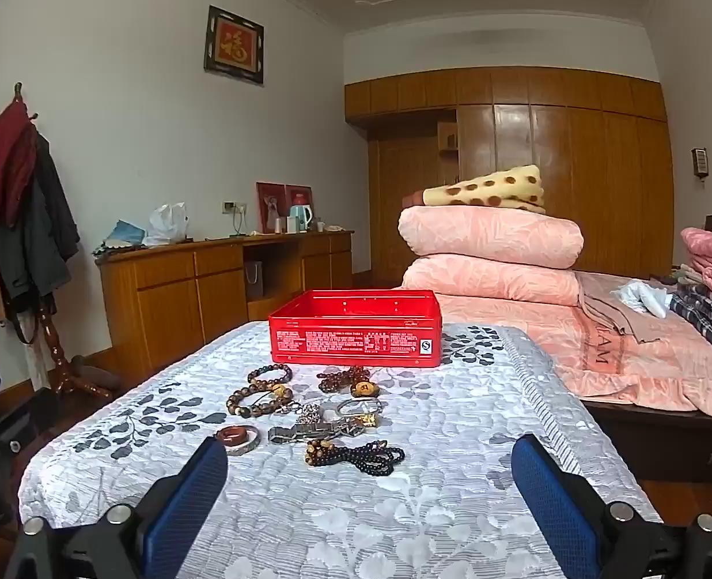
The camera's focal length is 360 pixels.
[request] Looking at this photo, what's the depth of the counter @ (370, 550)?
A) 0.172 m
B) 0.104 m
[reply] A
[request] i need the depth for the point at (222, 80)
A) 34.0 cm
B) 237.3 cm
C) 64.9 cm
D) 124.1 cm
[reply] B
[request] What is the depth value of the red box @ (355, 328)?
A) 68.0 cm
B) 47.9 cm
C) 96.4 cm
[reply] B
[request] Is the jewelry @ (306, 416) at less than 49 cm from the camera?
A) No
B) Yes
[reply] B
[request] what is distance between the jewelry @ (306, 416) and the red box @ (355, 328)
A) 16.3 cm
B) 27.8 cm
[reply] A
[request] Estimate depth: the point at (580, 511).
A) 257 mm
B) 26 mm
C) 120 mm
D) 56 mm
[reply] D
